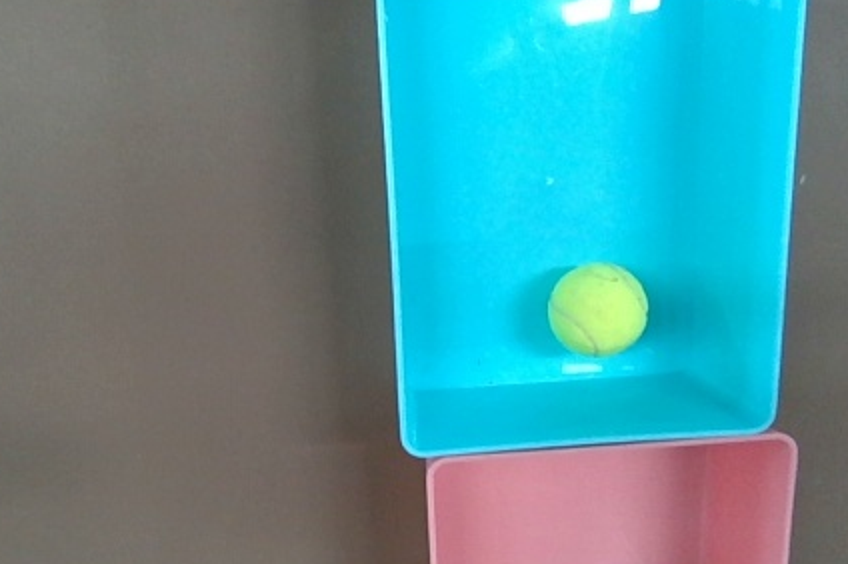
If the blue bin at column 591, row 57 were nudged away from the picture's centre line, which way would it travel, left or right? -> right
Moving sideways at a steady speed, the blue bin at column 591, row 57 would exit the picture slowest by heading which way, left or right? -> left
